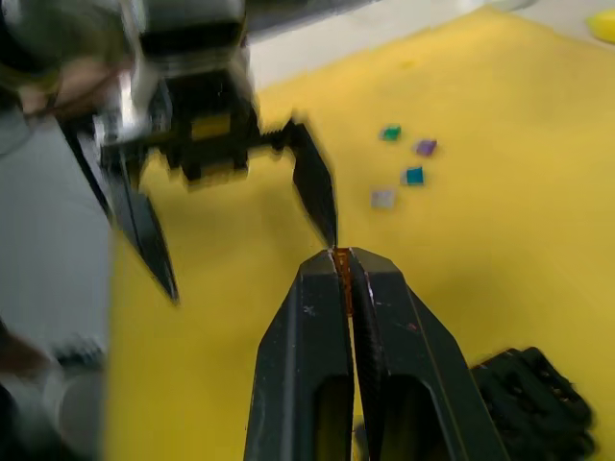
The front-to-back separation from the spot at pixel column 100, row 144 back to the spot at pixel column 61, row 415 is 0.158m.
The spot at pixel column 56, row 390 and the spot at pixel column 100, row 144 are 0.280m apart.
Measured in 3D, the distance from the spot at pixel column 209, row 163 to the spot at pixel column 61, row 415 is 0.283m.
